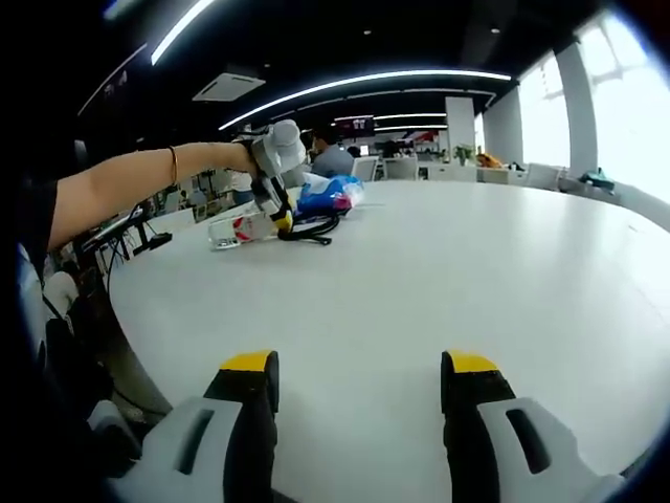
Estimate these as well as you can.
What distance separates point column 248, row 376 from point column 537, row 311?
(A) 223mm
(B) 422mm
Answer: A
How much more remote from the camera is point column 424, row 184 than point column 537, row 241?
(A) 646mm
(B) 396mm
Answer: A
Relative to the camera, is point column 248, row 376 farther off than point column 202, row 326?
(A) Yes
(B) No
Answer: B
Camera-wise, point column 537, row 311 or point column 463, row 274, which is closer?
(A) point column 463, row 274
(B) point column 537, row 311
Answer: B
Find the depth of point column 273, row 81.
(A) 3067mm
(B) 5975mm
Answer: A
